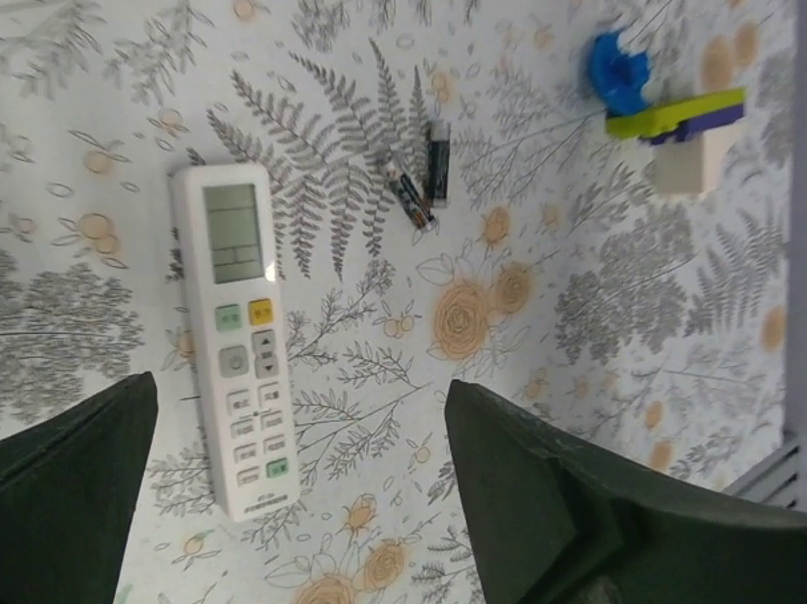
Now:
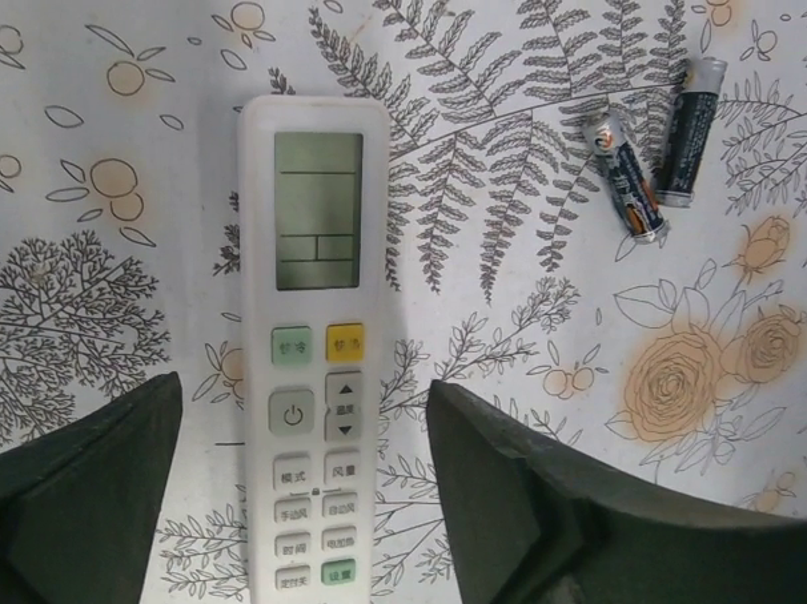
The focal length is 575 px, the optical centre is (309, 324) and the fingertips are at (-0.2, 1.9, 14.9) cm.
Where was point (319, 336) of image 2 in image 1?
[244, 309]
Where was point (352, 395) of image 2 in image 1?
[270, 345]
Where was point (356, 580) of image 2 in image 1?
[289, 472]
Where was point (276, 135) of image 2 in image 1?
[203, 189]
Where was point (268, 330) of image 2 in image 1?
[213, 309]
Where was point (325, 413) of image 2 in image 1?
[255, 359]
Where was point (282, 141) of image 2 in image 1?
[208, 192]
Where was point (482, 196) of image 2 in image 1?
[326, 213]
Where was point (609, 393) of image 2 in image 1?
[425, 330]
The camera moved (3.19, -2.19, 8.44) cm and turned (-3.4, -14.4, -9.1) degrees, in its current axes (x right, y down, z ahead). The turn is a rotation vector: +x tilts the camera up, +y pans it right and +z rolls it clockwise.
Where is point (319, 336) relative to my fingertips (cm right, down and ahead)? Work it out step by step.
In image 1: (244, 309)
Lens distortion: small
With the camera's turn undone = (244, 309) rotated by (3.4, 14.4, 9.1) degrees = (395, 276)
Shift in x = 395 - 319 = 76 px
Pixels from centre = 395 - 309 = 86 px
Depth = (focal length * move right - pixels from centre * move ahead) / shift = (575 * 3.19 - 86 * 8.44) / 76 = (1834.25 - 725.84) / 76 = 1108.41 / 76 = 14.6 cm
Right of the camera = (x - centre x) * depth / focal length = (319 - 309) * 14.6 / 575 = 0.3 cm
Down from the camera = (y - centre y) * depth / focal length = (336 - 324) * 14.6 / 575 = 0.3 cm
From the fingertips = (right, down, depth) - fingertips = (0.3, 0.3, 14.6) - (-0.2, 1.9, 14.9) = (0.5, -1.6, -0.3) cm
Between the fingers? maybe
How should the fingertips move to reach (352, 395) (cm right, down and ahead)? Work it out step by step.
In image 1: (270, 345)
Lens distortion: small
With the camera's turn undone = (270, 345) rotated by (3.4, 14.4, 9.1) degrees = (415, 316)
Shift in y = 316 - 395 = -79 px
Pixels from centre = 316 - 324 = -8 px
Depth = (focal length * move down - pixels from centre * move ahead) / shift = (575 * (-2.19) - (-8) * 8.44) / (-79) = (-1259.25 - (-67.52)) / (-79) = -1191.73 / (-79) = 15.1 cm
Right of the camera = (x - centre x) * depth / focal length = (352 - 309) * 15.1 / 575 = 1.1 cm
Down from the camera = (y - centre y) * depth / focal length = (395 - 324) * 15.1 / 575 = 1.9 cm
From the fingertips = (right, down, depth) - fingertips = (1.1, 1.9, 15.1) - (-0.2, 1.9, 14.9) = (1.3, 0.0, 0.2) cm
Between the fingers? yes
